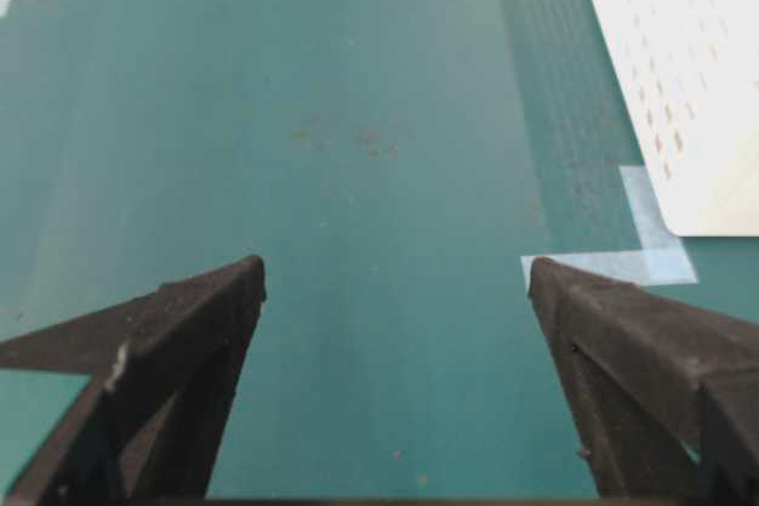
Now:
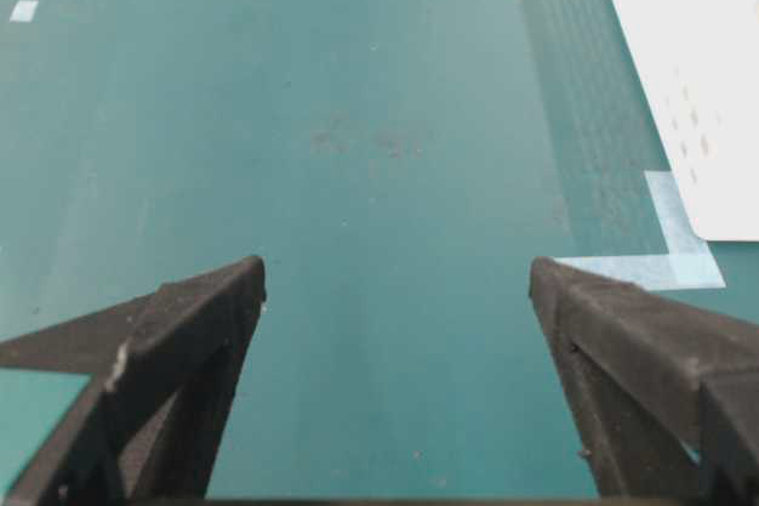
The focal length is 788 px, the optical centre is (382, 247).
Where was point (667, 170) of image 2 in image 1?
[641, 165]
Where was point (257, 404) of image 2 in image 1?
[243, 407]
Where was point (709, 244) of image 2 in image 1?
[682, 239]
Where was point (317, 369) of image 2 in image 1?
[300, 371]
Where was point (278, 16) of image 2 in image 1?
[255, 10]
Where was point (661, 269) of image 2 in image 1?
[635, 266]
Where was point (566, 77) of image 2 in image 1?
[543, 70]
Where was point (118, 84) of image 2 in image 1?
[96, 82]
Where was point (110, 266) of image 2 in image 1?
[94, 270]
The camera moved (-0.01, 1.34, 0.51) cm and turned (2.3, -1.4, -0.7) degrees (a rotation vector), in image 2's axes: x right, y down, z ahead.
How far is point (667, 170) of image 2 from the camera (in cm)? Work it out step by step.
In image 1: (641, 165)
Lens distortion: small
Corrected for the turn = (641, 165) rotated by (-2.3, 1.4, 0.7) degrees = (662, 200)
Parallax in y = 200 - 170 = 30 px
Pixels from centre = 200 - 247 = -47 px
Depth = (focal length · move down - pixels from centre · move ahead) / parallax = (788 · 1.34 - (-47) · 0.51) / 30 = (1055.92 - (-23.97)) / 30 = 1079.89 / 30 = 36.0 cm
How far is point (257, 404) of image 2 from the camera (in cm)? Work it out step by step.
In image 1: (243, 407)
Lens distortion: small
Corrected for the turn = (243, 407) rotated by (-2.3, 1.4, 0.7) degrees = (259, 438)
Parallax in y = 438 - 404 = 34 px
Pixels from centre = 438 - 247 = 191 px
Depth = (focal length · move down - pixels from centre · move ahead) / parallax = (788 · 1.34 - 191 · 0.51) / 34 = (1055.92 - 97.41) / 34 = 958.51 / 34 = 28.2 cm
